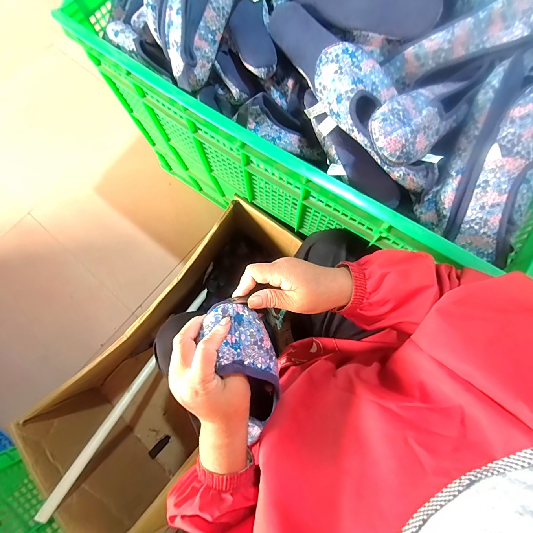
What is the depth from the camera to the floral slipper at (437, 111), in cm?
40.6
